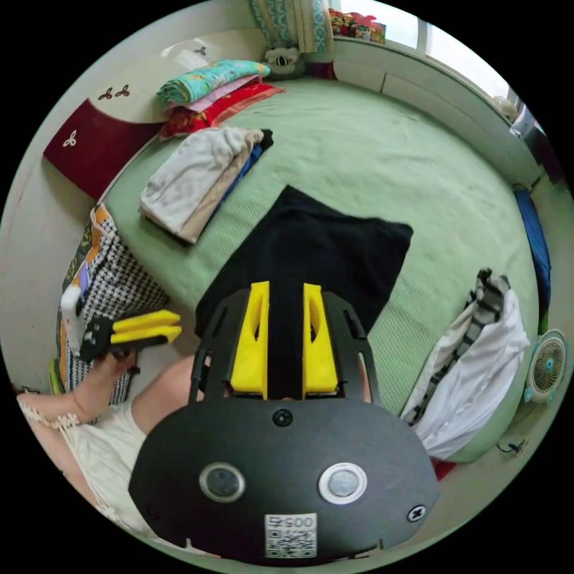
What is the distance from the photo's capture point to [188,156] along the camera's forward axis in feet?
1.13

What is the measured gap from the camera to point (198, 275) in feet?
1.26

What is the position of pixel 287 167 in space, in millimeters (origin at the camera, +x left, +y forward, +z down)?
(5, 400, -350)

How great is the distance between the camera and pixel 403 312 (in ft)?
0.96

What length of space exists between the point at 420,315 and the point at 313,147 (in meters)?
0.56

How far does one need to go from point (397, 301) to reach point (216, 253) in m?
0.42

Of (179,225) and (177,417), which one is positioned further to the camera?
(179,225)

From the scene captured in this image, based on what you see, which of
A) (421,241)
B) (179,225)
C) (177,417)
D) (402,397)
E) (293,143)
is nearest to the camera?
(177,417)

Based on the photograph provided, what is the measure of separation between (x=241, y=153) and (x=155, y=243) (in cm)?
37.7

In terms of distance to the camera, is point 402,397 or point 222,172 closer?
point 402,397

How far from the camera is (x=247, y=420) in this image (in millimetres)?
44

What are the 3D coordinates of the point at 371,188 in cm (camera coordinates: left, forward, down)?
(-21.8, 36.2, -27.1)

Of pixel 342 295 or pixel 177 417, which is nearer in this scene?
pixel 177 417

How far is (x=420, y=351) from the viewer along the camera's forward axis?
27.1cm

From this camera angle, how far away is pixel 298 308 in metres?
0.32

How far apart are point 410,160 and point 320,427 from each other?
0.73 meters

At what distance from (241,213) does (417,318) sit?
1.551ft

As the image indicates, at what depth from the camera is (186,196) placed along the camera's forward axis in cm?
36.0

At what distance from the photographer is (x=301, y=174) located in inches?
15.33

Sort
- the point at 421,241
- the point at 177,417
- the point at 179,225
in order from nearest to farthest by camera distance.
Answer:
1. the point at 177,417
2. the point at 421,241
3. the point at 179,225

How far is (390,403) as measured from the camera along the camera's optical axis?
257 mm

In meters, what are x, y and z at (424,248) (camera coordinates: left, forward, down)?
(-0.323, 0.312, -0.101)

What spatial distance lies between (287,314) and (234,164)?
0.40 metres
